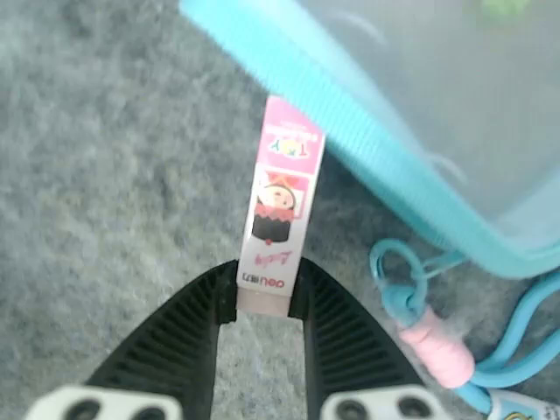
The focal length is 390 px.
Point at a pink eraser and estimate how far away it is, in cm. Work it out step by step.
Pixel: (278, 211)
Opposite edges: (262, 313), (297, 111)
Span in pixels = √((297 − 262)² + (313 − 111)²) = 205 px
Physical span ≈ 5.9 cm
Depth = focal length × physical span / span in pixels = 390 × 5.9 / 205 = 11.2 cm
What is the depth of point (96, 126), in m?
0.126
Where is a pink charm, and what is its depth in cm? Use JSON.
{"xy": [435, 348], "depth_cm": 13.5}
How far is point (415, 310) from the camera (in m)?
0.136
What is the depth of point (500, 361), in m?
0.143
